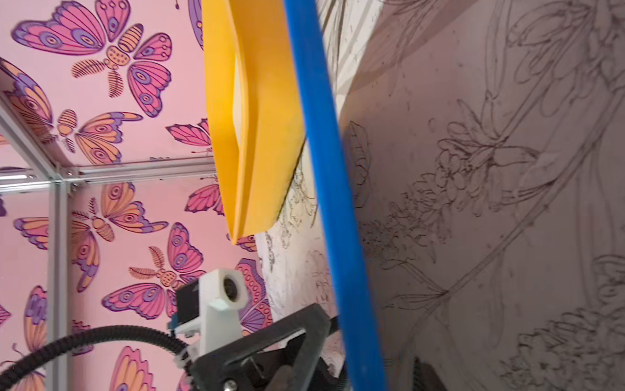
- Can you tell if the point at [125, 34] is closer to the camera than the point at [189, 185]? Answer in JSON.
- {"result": true}
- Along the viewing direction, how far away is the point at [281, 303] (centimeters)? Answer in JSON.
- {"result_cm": 59.4}
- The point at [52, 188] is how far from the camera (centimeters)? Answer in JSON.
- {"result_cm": 77.0}
